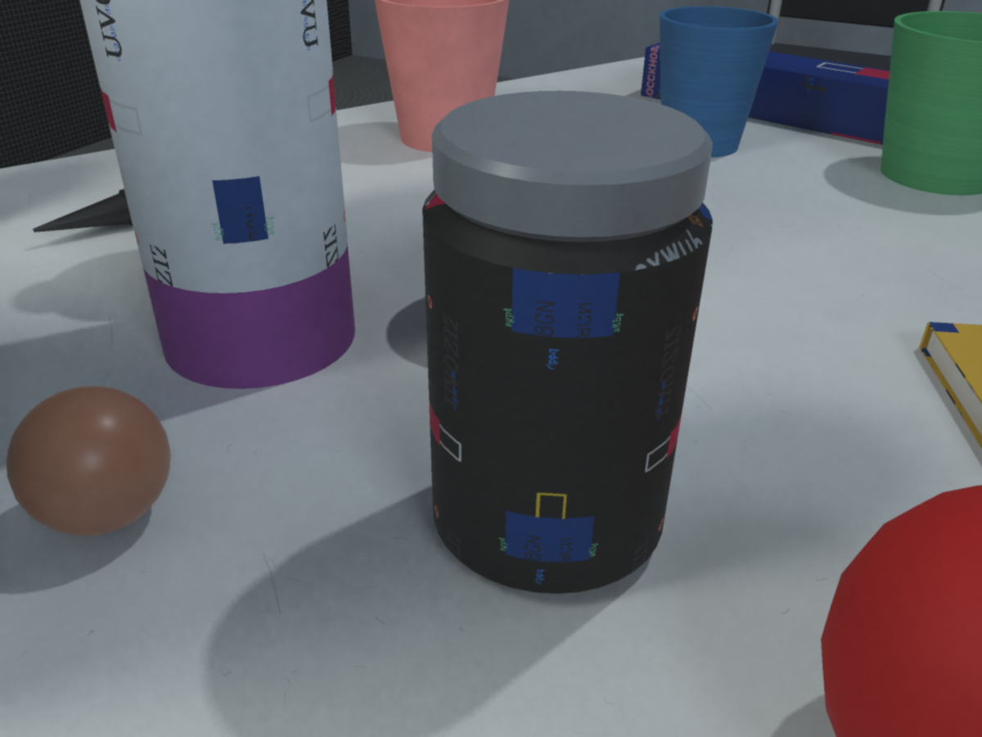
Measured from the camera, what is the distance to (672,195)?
174 mm

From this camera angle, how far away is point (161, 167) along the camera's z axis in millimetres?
270

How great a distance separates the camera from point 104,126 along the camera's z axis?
297.5 centimetres

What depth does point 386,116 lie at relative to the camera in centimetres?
60.1

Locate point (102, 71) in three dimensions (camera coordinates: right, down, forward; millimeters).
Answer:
(-121, -92, 264)

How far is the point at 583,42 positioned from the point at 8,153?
2.200 meters

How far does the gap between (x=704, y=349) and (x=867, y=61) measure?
2.142 metres

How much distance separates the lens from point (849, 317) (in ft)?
1.196

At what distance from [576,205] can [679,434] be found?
0.476 feet

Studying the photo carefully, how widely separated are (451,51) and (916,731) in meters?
0.440

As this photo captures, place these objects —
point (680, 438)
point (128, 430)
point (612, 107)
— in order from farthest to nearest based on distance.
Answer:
1. point (680, 438)
2. point (128, 430)
3. point (612, 107)

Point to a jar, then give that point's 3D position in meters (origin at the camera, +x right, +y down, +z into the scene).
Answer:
(560, 329), at (0.015, -0.008, 0.181)

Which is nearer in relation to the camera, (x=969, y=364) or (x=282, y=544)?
(x=282, y=544)

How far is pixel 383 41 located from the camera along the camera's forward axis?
0.517 m

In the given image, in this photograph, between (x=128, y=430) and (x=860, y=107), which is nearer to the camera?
(x=128, y=430)

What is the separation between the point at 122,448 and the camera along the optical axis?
230 mm

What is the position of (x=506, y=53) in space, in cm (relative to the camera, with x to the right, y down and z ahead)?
(6.6, -137.9, 371.8)

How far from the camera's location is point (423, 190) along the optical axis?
48.3cm
